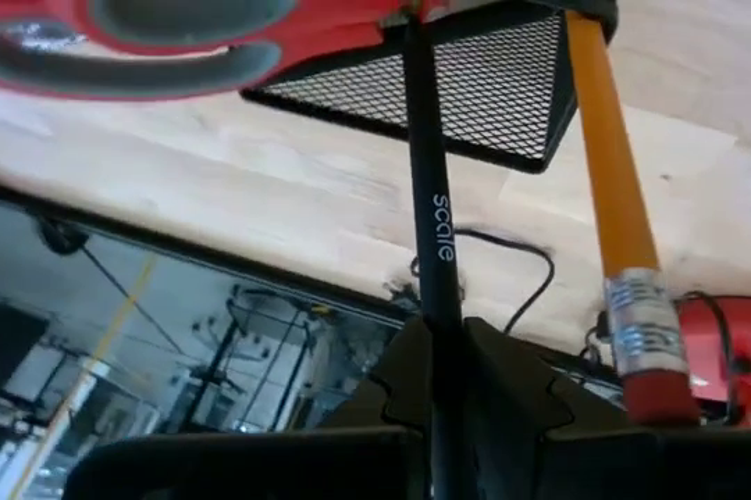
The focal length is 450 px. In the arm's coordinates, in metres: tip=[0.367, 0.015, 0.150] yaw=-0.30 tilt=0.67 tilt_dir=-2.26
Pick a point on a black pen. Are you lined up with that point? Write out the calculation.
Black pen: at (429, 181)
Going straight down, the gripper lands at: (532, 12)
Offset right in the picture ≈ -0.012 m
Offset up in the picture ≈ 0.019 m, ignoring height (the point only appears below the landing spot because of the viewpoint)
Picture right, in the arm's axes = (cos(yaw), sin(yaw)) = (cos(-0.30), sin(-0.30)) = (0.955, -0.296)
Picture up, in the arm's axes = (-sin(yaw), cos(yaw)) = (0.296, 0.955)
Move = offset right × picture right + offset up × picture up = -0.012 × (0.955, -0.296) + 0.019 × (0.296, 0.955) = (-0.006, 0.022) m
Goal = tip + move = (0.367, 0.015) + (-0.006, 0.022) = (0.361, 0.037) m
Distance to move = √((-0.006)² + 0.022²) = 0.023 m
Lined up (within 0.02 m)? 0.023 ≥ 0.02, so no
